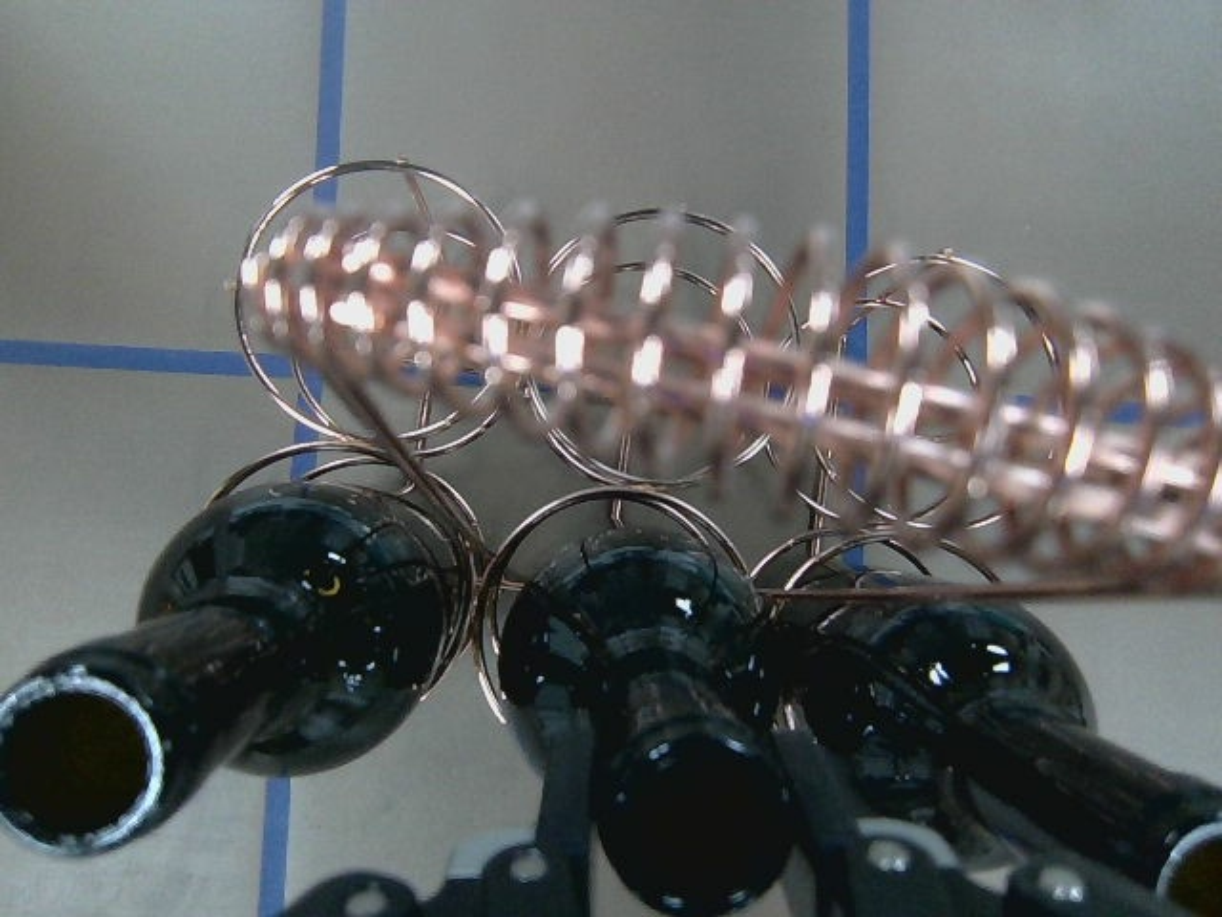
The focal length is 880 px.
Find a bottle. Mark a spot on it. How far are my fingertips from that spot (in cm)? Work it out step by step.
Where the fingertips would meet: pixel (682, 784), depth ≈ 16.0 cm
Bottle: pixel (302, 610), depth ≈ 18.2 cm
Ahead = object depth − fingertip depth = 18.2 − 16.0 = 2.2 cm
Right of the fingertips ≈ -7.7 cm
Down from the fingertips ≈ -2.8 cm
Total distance = √(ahead² + right² + down²) = √(2.2² + (-7.7)² + (-2.8)²) = 8.5 cm
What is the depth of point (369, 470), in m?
0.38
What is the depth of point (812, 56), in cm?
40.2
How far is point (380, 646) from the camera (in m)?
0.20
